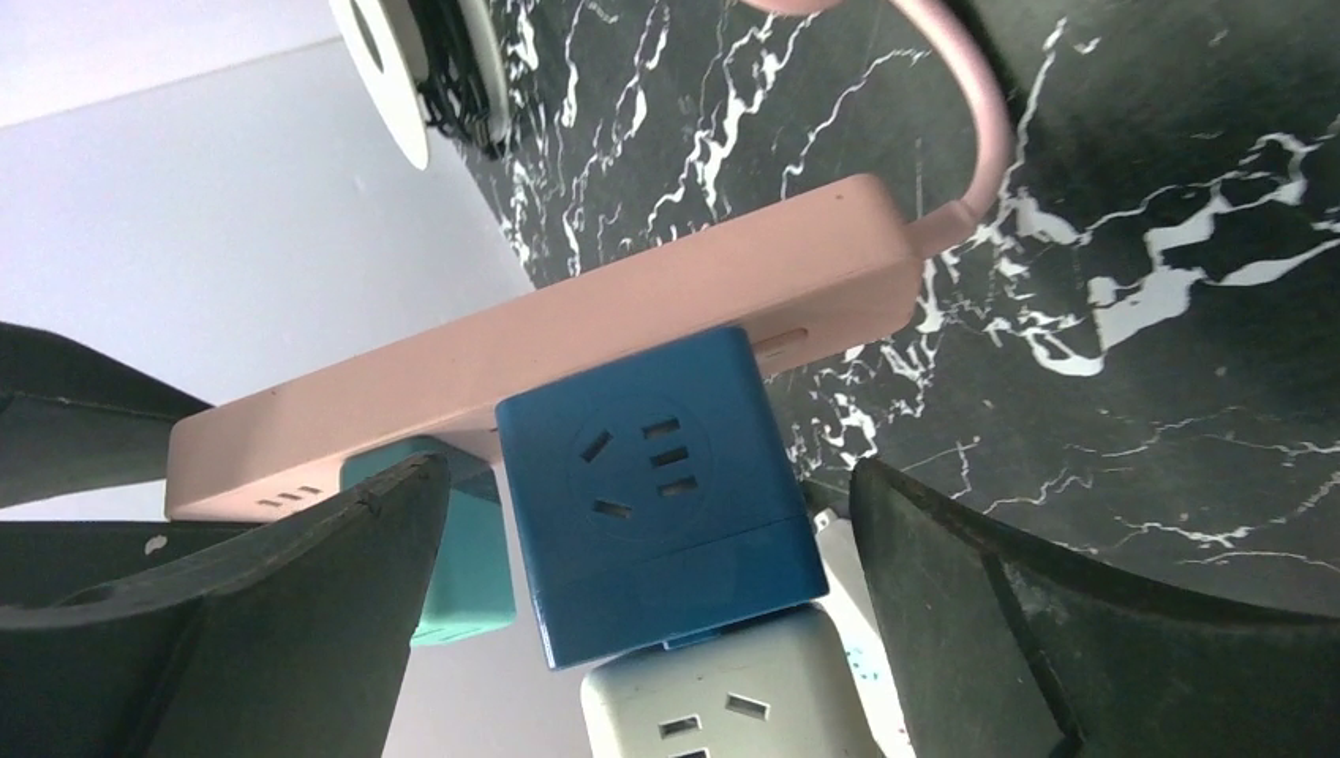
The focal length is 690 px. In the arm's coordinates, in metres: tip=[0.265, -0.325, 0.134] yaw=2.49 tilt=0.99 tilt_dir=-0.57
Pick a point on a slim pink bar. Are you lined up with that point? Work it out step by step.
Slim pink bar: pixel (801, 272)
Spot straight below the gripper: (646, 466)
Offset right in the picture ≈ -0.009 m (as if seen from straight overhead; perspective puts the point's pixel right of the landing spot)
Offset up in the picture ≈ 0.027 m
Picture right, in the arm's axes = (cos(yaw), sin(yaw)) = (cos(2.49), sin(2.49)) = (-0.795, 0.606)
Picture up, in the arm's axes = (-sin(yaw), cos(yaw)) = (-0.606, -0.795)
Move = offset right · picture right + offset up · picture up = -0.009 · (-0.795, 0.606) + 0.027 · (-0.606, -0.795) = (-0.009, -0.027) m
Target = tip + move = (0.265, -0.325) + (-0.009, -0.027) = (0.256, -0.352) m
Distance to move = √((-0.009)² + (-0.027)²) = 0.028 m
Lined up (within 0.02 m)? 0.028 ≥ 0.02, so no
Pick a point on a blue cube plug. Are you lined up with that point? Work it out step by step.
Blue cube plug: pixel (662, 521)
Spot straight below the gripper: (646, 466)
Offset right in the picture ≈ 0.016 m
Offset up in the picture ≈ 0.007 m (as if seen from straight overhead; perspective puts the point's pixel below the landing spot)
Picture right, in the arm's axes = (cos(yaw), sin(yaw)) = (cos(2.49), sin(2.49)) = (-0.795, 0.606)
Picture up, in the arm's axes = (-sin(yaw), cos(yaw)) = (-0.606, -0.795)
Move = offset right · picture right + offset up · picture up = 0.016 · (-0.795, 0.606) + 0.007 · (-0.606, -0.795) = (-0.017, 0.004) m
Target = tip + move = (0.265, -0.325) + (-0.017, 0.004) = (0.248, -0.321) m
Distance to move = √((-0.017)² + 0.004²) = 0.017 m
Lined up (within 0.02 m)? 0.017 < 0.02, so yes
